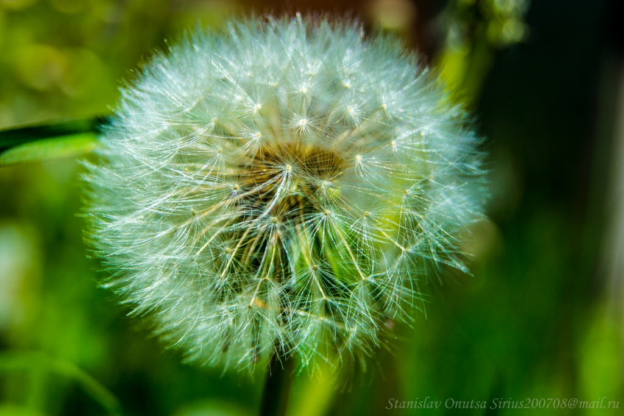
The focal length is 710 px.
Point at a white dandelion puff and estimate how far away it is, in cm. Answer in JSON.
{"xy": [283, 190], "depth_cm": 8.1}
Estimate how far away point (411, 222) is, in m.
0.085
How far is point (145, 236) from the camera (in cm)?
8.4
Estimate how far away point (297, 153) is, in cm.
8.3
